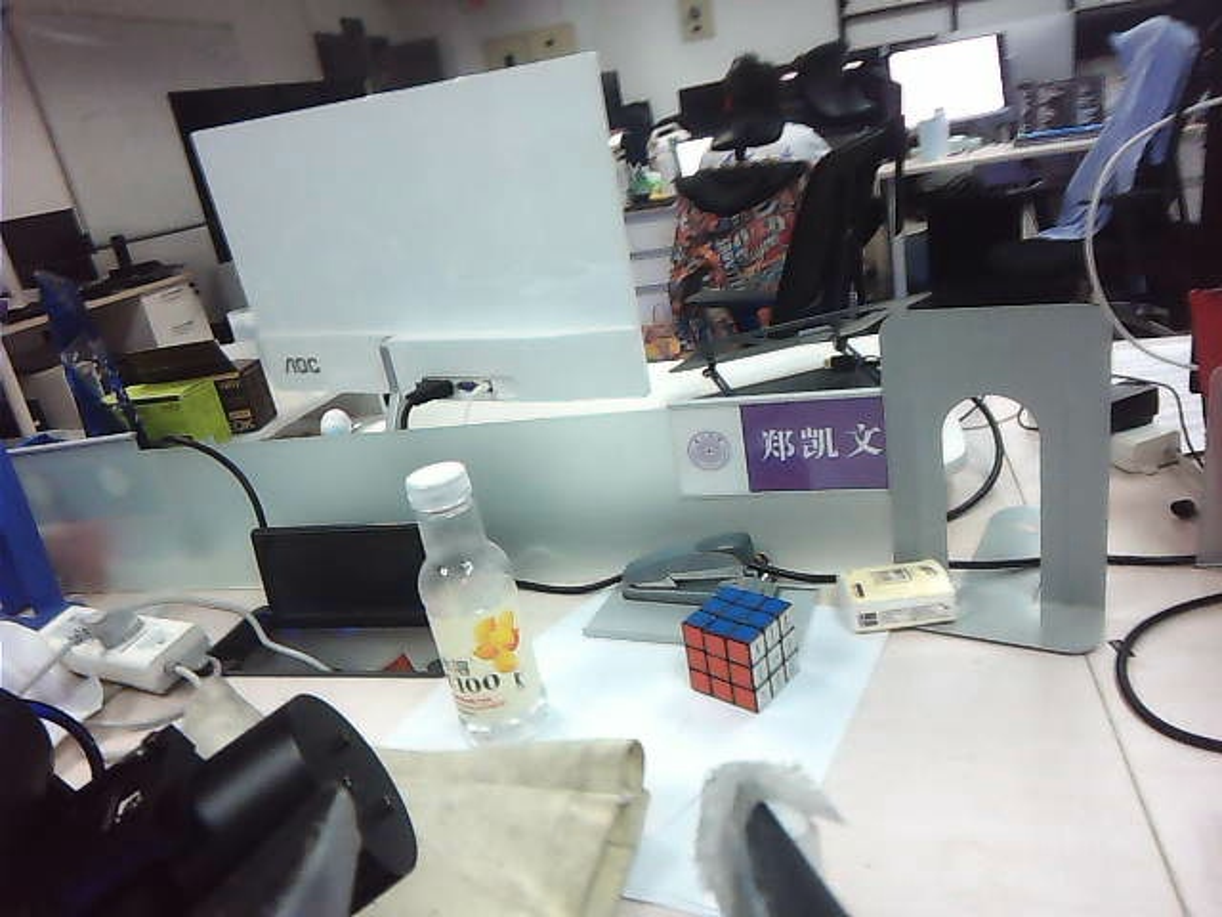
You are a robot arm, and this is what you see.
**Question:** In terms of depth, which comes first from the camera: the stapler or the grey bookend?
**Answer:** stapler

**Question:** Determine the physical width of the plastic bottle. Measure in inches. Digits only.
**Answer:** 2.4

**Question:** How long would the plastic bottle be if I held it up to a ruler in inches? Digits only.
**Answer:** 7.7

